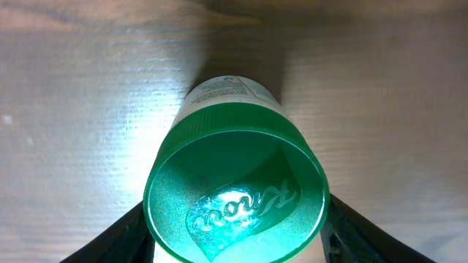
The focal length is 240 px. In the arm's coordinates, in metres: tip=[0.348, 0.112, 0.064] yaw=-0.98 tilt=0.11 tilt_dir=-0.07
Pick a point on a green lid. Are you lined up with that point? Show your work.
Green lid: at (236, 198)
Spot straight below the gripper: (231, 217)
Error right in the picture ≈ 0.000 m
Error up in the picture ≈ 0.017 m
Picture right, in the arm's axes = (cos(yaw), sin(yaw)) = (cos(-0.98), sin(-0.98)) = (0.557, -0.830)
Picture up, in the arm's axes = (-sin(yaw), cos(yaw)) = (0.830, 0.557)
Move = error right × picture right + error up × picture up = 0.000 × (0.557, -0.830) + 0.017 × (0.830, 0.557) = (0.014, 0.009) m
Target = tip + move = (0.348, 0.112) + (0.014, 0.009) = (0.362, 0.121) m
Distance to move = √(0.014² + 0.009²) = 0.017 m
Lined up (within 0.02 m)? 0.017 < 0.02, so yes
